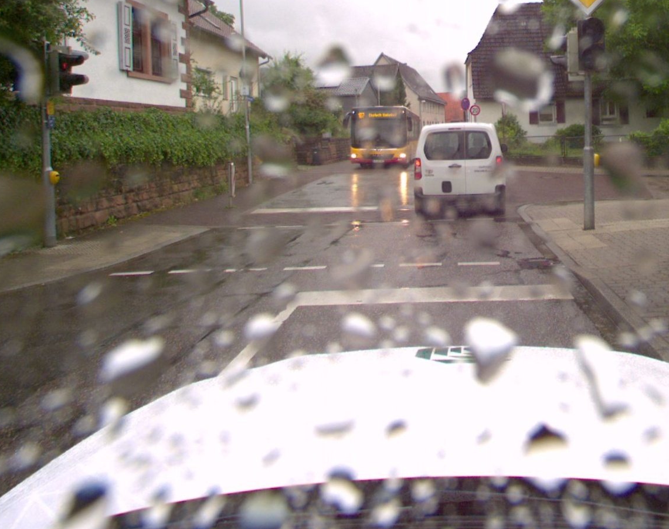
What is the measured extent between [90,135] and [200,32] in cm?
1673

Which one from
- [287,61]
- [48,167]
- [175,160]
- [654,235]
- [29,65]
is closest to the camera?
[654,235]

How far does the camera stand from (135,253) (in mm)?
9157

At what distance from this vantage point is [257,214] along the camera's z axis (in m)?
12.8

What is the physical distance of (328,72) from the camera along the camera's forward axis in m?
63.7

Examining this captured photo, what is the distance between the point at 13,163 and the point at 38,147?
0.60m

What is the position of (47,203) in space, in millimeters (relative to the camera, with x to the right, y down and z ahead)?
(-4209, -1011, 9715)

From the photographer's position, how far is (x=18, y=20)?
8.22m

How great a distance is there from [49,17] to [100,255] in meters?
3.33

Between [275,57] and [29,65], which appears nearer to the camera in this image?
[29,65]

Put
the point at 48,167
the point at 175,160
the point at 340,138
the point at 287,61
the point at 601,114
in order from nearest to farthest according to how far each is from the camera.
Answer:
the point at 48,167 < the point at 175,160 < the point at 601,114 < the point at 340,138 < the point at 287,61

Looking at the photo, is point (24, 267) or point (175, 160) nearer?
point (24, 267)

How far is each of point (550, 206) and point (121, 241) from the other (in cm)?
790

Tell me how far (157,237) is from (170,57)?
31.7 ft

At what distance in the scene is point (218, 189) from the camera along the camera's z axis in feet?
53.7

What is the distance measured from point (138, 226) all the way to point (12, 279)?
156 inches

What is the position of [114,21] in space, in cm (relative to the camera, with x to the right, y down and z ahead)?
(-563, -624, 1529)

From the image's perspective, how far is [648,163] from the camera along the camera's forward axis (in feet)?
63.6

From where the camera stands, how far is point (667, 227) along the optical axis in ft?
24.5

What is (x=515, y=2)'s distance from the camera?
25.6 ft

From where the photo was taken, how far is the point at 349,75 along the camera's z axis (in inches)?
2447

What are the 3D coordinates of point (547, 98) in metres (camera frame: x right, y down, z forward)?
(11.95, -8.95, 29.59)

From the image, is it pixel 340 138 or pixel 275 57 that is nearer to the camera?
pixel 340 138
